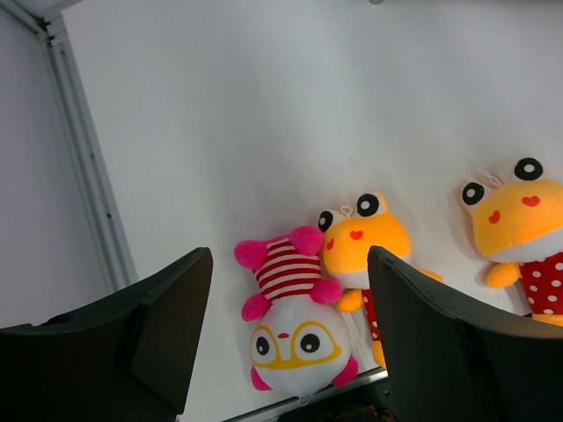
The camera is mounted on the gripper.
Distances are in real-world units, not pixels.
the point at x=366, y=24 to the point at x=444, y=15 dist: 112 mm.
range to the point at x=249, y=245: 420 mm.
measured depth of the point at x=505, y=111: 467 mm.
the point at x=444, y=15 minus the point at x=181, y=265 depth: 377 mm.
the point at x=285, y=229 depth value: 484 mm.
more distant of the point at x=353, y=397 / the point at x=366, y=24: The point at x=366, y=24.
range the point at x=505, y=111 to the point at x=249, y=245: 393 mm.
